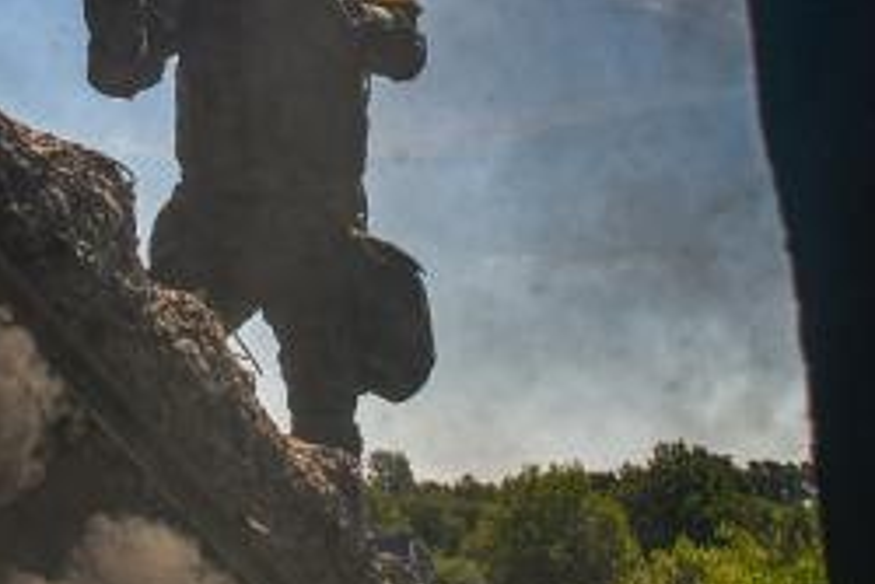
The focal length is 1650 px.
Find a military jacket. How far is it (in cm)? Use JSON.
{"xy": [264, 57], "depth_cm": 354.7}
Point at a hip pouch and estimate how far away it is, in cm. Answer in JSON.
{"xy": [390, 319], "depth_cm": 344.0}
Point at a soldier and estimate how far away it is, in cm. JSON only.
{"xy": [267, 96], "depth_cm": 350.2}
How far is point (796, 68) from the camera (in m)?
1.279
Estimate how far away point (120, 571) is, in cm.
211.3
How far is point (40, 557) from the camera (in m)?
2.080
